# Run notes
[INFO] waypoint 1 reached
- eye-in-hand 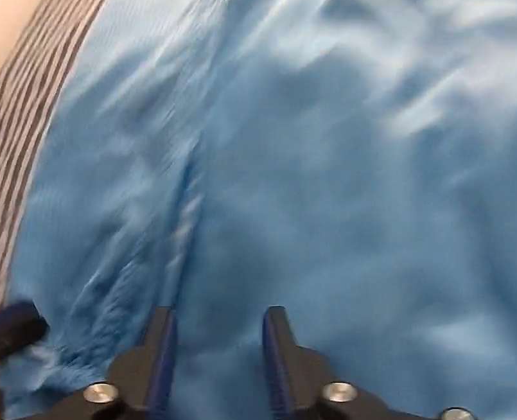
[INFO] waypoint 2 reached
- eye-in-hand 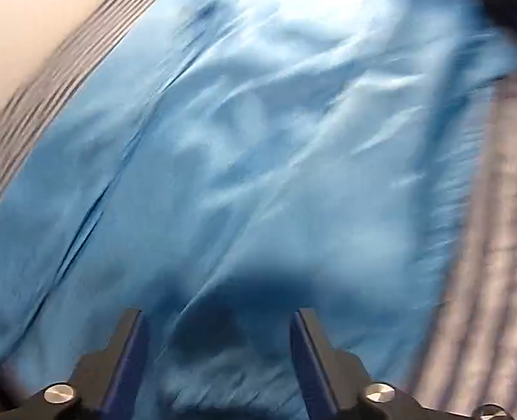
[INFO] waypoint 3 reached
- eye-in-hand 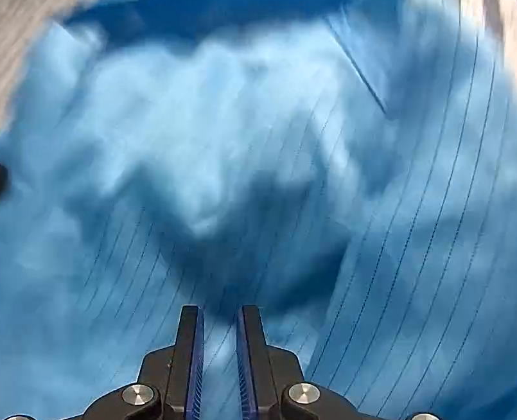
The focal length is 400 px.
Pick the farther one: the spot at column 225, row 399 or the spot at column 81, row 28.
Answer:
spot at column 81, row 28
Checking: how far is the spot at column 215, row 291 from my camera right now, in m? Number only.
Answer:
0.120
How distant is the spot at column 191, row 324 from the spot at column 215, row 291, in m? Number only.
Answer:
0.018
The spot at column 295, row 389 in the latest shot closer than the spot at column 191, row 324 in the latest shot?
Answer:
Yes.
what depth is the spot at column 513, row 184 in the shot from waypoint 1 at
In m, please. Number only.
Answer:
0.133
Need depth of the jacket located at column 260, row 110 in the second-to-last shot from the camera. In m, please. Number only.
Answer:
0.309
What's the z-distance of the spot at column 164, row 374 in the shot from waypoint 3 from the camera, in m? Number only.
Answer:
0.084
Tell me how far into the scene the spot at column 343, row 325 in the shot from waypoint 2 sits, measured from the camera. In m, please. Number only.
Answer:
0.209
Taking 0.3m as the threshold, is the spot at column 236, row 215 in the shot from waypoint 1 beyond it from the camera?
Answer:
No.
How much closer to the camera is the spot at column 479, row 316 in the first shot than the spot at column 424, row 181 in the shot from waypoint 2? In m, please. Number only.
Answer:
0.111
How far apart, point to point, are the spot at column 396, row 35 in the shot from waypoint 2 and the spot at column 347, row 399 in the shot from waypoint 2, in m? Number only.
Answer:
0.321
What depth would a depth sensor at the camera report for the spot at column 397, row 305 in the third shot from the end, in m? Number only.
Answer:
0.145
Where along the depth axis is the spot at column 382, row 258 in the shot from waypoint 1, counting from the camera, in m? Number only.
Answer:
0.153
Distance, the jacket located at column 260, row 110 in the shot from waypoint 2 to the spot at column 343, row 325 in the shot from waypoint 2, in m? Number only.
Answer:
0.179
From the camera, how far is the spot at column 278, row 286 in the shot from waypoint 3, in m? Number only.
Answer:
0.116
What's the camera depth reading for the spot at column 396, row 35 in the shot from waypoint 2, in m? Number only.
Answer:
0.310
